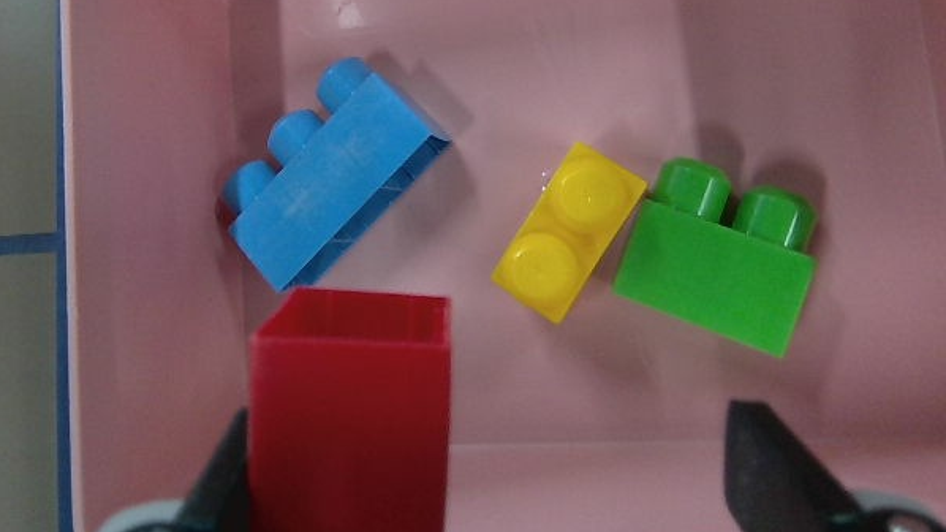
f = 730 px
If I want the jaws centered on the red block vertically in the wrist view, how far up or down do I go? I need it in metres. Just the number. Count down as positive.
-0.022
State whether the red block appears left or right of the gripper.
left
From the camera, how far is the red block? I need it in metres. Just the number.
0.118
